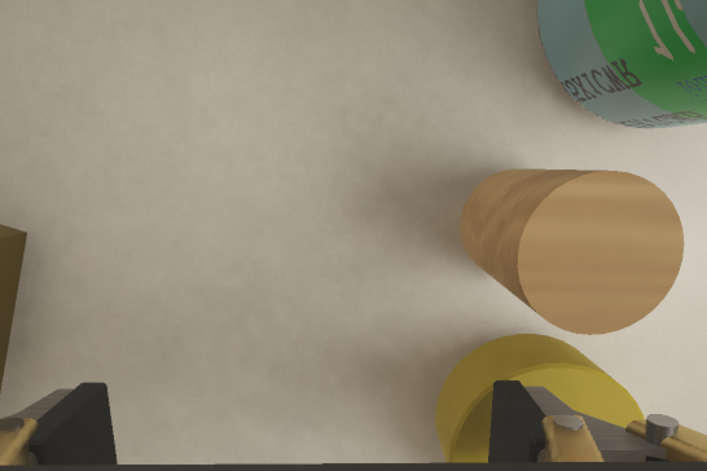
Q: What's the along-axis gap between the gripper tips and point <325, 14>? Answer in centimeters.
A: about 3.0 cm
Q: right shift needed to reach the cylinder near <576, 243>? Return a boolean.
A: true
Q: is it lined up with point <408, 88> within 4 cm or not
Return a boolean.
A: false
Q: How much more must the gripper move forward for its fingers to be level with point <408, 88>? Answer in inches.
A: about 1.2 in
